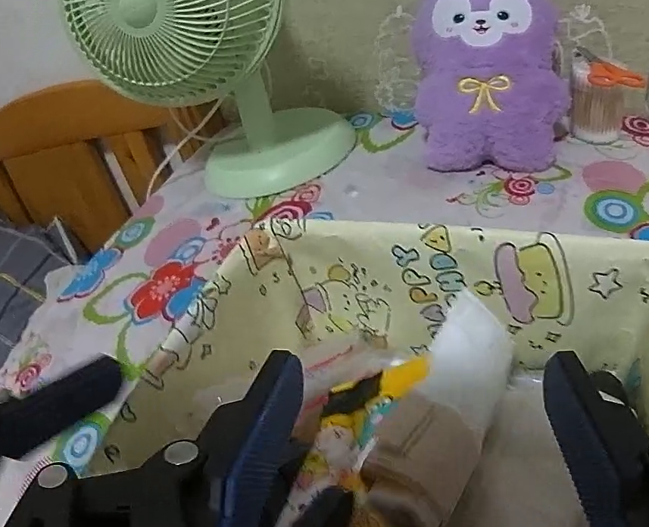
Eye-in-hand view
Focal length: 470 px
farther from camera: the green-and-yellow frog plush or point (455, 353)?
Not visible
Tell me if the green desk fan at (175, 10) is nearer to the camera than 20 in.
Yep
What's the camera depth reading for the yellow cartoon-print fabric basket at (578, 275)?
6.5 in
How much distance separates the camera from point (249, 417)?
3.6 in
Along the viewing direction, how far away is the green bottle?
Green bottle not visible
